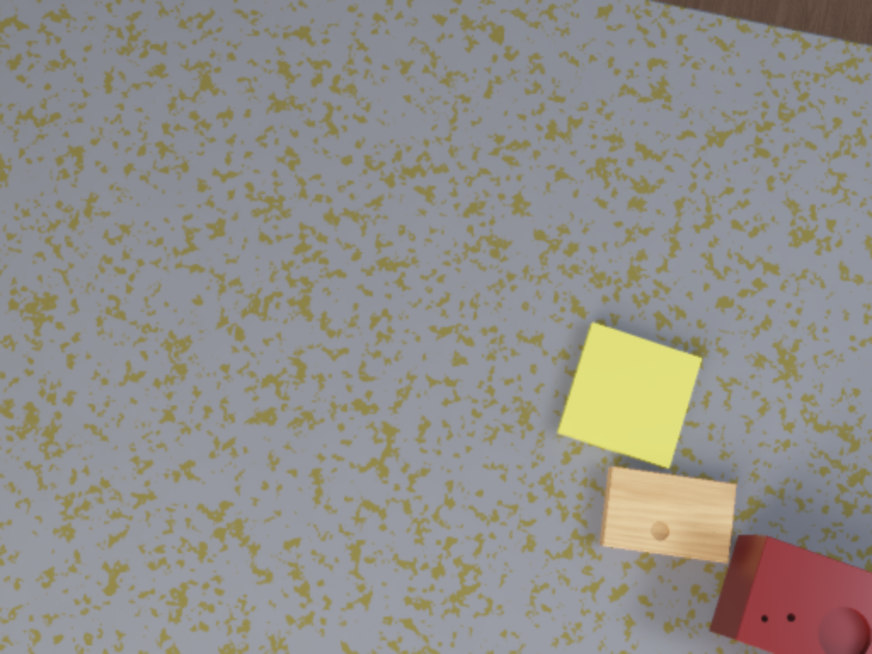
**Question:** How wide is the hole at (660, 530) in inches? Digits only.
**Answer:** 0.4

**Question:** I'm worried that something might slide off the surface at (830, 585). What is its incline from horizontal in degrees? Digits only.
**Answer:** 0

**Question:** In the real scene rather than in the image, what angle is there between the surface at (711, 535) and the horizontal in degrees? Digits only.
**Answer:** 0

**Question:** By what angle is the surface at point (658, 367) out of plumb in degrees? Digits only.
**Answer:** 90

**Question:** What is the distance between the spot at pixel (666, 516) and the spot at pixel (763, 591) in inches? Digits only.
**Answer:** 3.0

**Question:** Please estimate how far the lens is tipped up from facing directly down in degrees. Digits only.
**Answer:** 9

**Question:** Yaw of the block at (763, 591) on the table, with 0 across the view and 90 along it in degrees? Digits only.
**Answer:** 19

